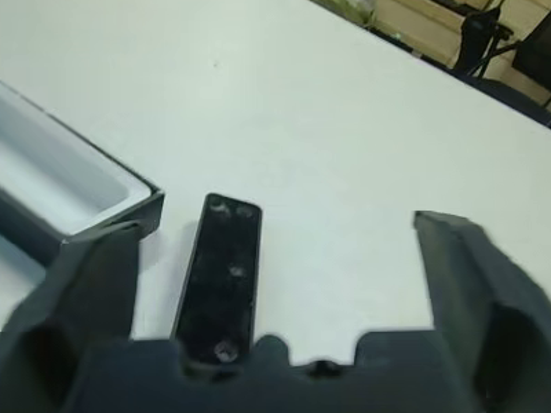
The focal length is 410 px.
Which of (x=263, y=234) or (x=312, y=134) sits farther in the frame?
(x=312, y=134)

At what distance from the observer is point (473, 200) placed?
0.319 metres

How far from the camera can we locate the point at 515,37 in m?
2.449

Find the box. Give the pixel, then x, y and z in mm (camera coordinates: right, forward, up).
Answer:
[11, 161], at (-115, 181, 19)

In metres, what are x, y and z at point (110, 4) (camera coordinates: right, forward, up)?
(-0.146, 0.381, 0.178)

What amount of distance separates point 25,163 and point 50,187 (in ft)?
0.060

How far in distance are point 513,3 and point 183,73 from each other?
9.114 feet

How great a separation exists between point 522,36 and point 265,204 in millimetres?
2819

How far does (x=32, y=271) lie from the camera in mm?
145

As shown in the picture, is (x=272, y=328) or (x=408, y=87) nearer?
(x=272, y=328)

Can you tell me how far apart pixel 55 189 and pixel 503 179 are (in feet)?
1.191

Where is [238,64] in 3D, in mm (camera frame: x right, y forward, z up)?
(-32, 376, 125)

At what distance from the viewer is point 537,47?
2.187 m

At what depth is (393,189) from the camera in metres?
0.288

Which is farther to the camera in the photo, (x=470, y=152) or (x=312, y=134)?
(x=470, y=152)

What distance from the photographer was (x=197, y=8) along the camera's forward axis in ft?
1.511

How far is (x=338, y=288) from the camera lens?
0.191m

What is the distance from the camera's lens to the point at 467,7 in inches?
100.78
